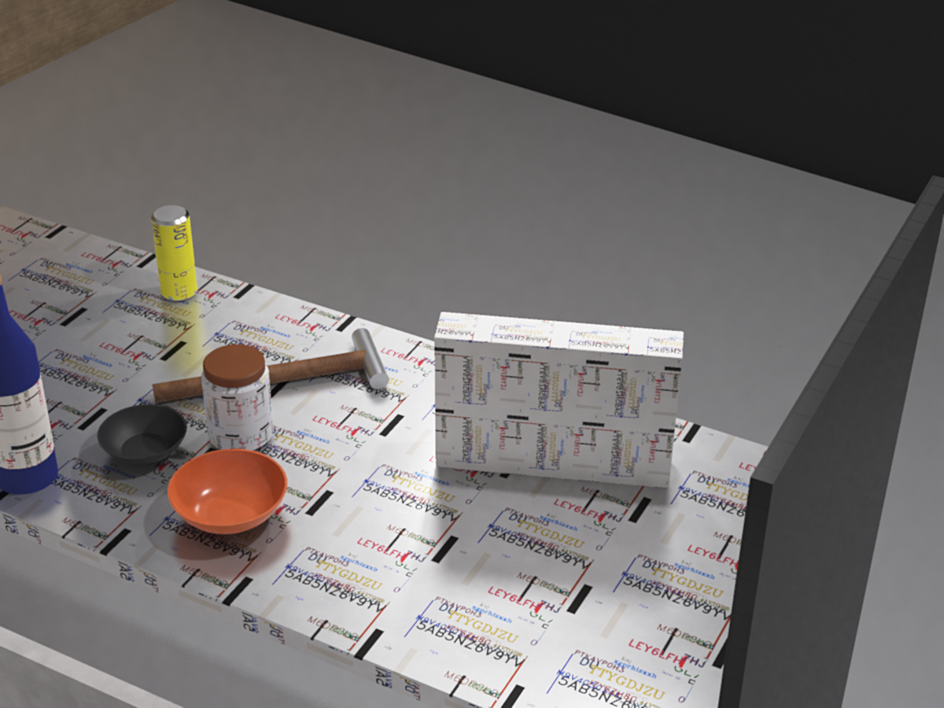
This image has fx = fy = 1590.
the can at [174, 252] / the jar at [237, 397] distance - 0.37 metres
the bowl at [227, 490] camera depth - 1.96 metres
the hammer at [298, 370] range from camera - 2.14 metres
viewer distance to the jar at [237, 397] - 1.97 metres
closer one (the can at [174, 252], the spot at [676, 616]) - the spot at [676, 616]
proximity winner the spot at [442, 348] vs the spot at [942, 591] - the spot at [442, 348]
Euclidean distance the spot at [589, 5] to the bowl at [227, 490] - 3.06 metres
